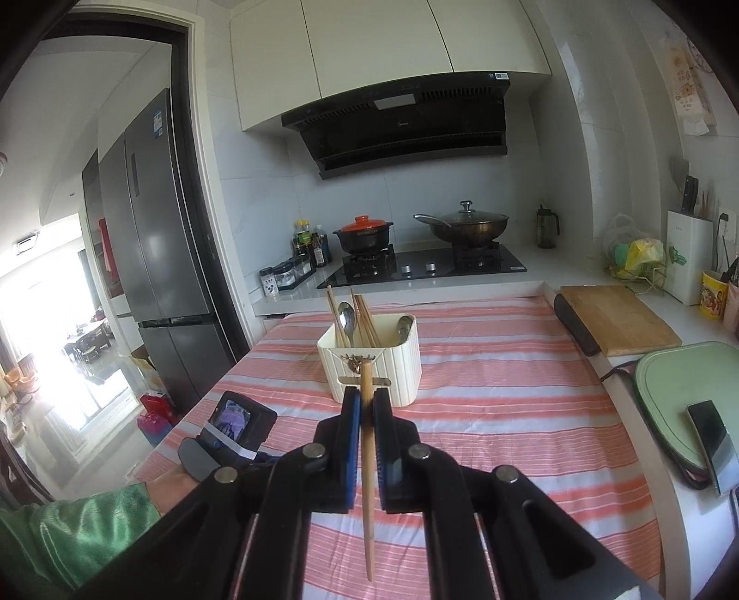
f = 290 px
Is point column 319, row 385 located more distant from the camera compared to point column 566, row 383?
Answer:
yes
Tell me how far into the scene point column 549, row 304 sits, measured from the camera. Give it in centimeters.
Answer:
69.0 centimeters
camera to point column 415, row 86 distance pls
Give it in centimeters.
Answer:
73.0 centimeters
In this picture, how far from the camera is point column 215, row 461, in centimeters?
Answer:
25.2 centimeters
